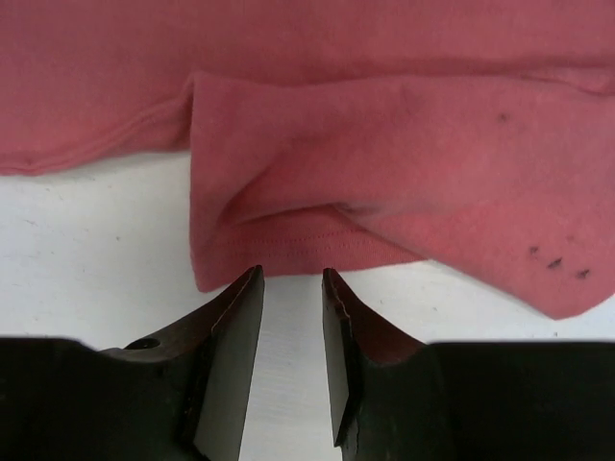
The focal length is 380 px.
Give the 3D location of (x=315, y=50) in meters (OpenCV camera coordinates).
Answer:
(0.003, -0.067, 0.135)

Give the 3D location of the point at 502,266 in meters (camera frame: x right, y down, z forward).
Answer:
(0.081, 0.013, 0.156)

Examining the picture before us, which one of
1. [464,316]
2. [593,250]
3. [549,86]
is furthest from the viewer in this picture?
[464,316]

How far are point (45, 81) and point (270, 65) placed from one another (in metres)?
0.084

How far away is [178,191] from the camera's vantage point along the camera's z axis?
6.24 inches

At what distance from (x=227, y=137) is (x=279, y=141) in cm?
1.9

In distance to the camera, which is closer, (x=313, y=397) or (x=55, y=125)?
(x=55, y=125)

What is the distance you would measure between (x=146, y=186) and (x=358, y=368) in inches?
5.14

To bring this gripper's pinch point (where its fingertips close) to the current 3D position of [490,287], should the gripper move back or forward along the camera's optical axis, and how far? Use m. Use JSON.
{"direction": "forward", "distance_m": 0.024}

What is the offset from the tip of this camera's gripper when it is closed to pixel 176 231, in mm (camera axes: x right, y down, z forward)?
(-52, -18, 16)

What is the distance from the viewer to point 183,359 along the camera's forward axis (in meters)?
0.061

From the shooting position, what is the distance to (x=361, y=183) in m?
0.138

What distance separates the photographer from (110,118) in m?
0.143

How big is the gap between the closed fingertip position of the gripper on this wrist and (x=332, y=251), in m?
0.024

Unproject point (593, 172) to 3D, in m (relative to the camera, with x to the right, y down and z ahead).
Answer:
(0.111, -0.025, 0.145)

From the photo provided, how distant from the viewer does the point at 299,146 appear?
13.7cm

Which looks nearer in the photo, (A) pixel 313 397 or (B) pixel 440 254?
(B) pixel 440 254

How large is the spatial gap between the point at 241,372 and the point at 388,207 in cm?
7.9

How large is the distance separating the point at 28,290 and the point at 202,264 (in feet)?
0.298

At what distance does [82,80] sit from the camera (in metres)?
0.138

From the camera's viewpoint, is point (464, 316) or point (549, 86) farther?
point (464, 316)

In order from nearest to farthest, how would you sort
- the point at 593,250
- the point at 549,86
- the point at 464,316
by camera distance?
1. the point at 549,86
2. the point at 593,250
3. the point at 464,316

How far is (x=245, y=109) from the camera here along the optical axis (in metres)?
0.132

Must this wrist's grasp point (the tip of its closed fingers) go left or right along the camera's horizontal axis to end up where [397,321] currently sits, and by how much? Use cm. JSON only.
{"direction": "right", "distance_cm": 4.9}

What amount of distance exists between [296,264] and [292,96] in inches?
2.75

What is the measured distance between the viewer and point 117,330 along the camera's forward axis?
18.5cm

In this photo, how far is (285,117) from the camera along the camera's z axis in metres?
0.131
